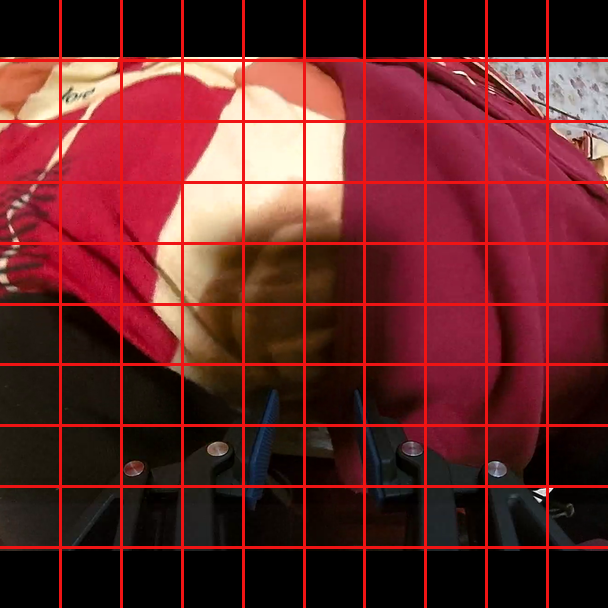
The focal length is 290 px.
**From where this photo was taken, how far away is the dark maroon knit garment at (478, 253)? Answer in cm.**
about 11.7 cm

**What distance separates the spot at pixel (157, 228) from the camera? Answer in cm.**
about 10.8 cm

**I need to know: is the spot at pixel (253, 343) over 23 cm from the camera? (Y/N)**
N

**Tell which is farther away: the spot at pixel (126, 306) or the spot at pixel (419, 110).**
the spot at pixel (419, 110)

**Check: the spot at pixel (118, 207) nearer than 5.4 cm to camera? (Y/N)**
N

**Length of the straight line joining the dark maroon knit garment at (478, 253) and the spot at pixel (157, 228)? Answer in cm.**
about 14.7 cm

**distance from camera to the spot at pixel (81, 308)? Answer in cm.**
about 9.7 cm

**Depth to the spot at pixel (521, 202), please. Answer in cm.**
about 13.1 cm

